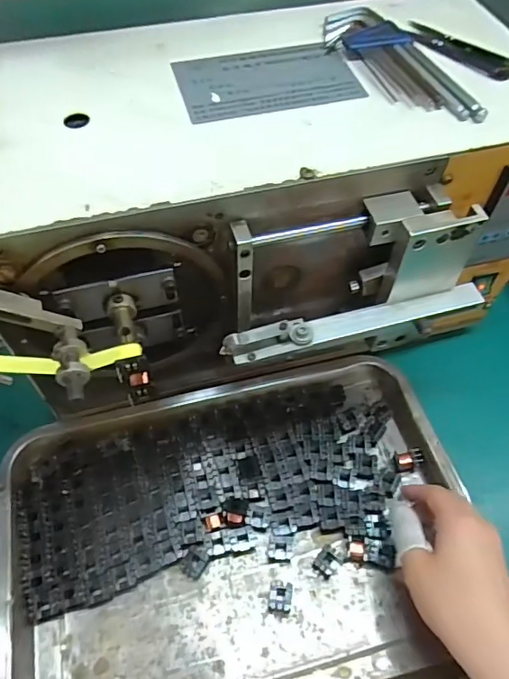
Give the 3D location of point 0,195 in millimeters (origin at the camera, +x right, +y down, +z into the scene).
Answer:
(-150, -85, 299)

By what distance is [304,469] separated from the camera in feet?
1.48

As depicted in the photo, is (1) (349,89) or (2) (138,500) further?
(2) (138,500)

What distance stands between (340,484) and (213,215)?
0.849ft

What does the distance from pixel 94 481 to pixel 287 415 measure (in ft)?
0.61

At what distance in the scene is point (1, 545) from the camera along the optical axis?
1.312 ft

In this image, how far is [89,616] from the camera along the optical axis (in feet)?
1.28

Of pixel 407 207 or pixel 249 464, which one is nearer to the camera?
pixel 407 207

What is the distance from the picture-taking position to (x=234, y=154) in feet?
1.08

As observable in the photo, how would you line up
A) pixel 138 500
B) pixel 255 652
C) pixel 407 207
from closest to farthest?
pixel 407 207 → pixel 255 652 → pixel 138 500

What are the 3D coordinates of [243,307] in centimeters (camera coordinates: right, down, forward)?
(-0.8, -2.3, 37.2)

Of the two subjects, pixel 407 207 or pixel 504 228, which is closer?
pixel 407 207

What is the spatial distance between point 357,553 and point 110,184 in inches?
13.22

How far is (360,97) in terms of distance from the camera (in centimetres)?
36.9

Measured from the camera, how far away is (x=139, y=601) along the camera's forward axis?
39.6 centimetres

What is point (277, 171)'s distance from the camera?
0.32 meters

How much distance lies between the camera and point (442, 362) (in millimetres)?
676

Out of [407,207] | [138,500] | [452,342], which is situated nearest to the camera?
[407,207]

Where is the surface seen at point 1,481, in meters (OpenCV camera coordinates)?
(-0.219, 0.123, 0.429)

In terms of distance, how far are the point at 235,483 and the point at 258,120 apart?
29.2 centimetres

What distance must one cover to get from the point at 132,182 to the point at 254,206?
0.255ft

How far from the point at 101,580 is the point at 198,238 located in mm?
276

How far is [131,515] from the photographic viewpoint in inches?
16.62
